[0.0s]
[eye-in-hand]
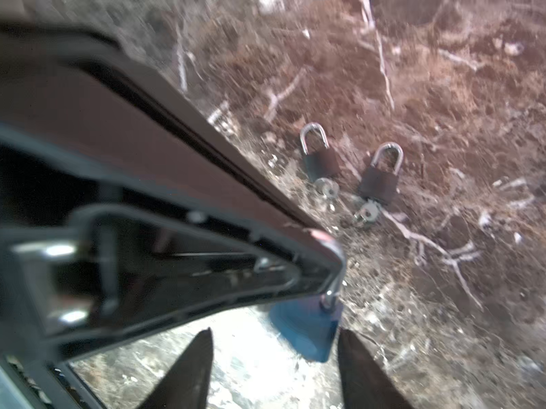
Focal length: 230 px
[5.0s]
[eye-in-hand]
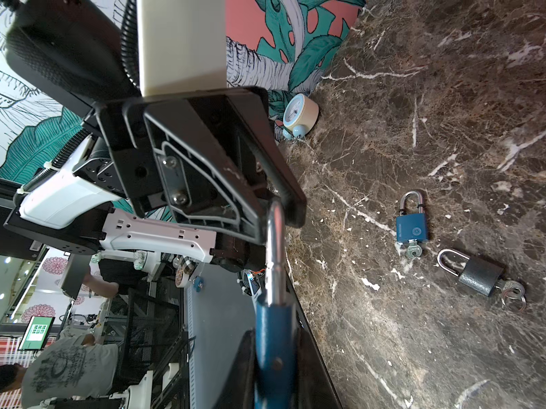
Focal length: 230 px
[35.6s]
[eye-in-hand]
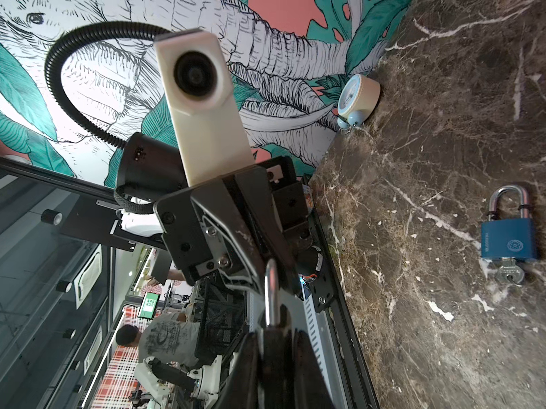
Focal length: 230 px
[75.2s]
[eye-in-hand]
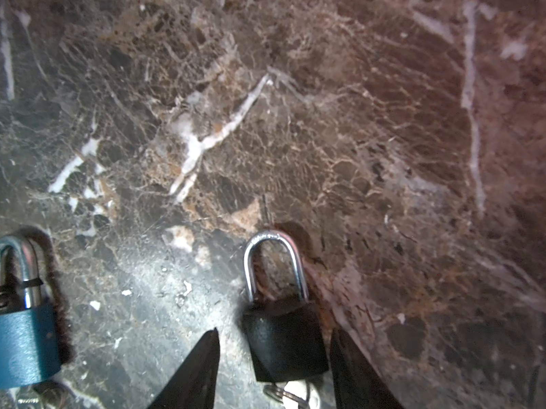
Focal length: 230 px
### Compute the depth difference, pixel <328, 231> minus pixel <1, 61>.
-3 centimeters.

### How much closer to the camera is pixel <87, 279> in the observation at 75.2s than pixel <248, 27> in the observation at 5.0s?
45 centimeters.

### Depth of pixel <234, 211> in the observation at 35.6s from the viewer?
12 centimeters.

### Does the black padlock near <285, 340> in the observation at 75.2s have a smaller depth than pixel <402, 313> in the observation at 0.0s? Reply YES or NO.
YES.

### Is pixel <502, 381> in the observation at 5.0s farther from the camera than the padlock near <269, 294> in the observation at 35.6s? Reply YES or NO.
YES.

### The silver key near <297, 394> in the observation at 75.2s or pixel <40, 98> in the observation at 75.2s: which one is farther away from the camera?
Pixel <40, 98> in the observation at 75.2s.

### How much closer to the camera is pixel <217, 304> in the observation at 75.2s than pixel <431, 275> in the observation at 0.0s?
11 centimeters.

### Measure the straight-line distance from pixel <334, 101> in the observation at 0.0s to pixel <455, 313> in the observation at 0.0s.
23 centimeters.

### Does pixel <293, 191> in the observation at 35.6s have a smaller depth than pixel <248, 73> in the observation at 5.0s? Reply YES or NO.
YES.

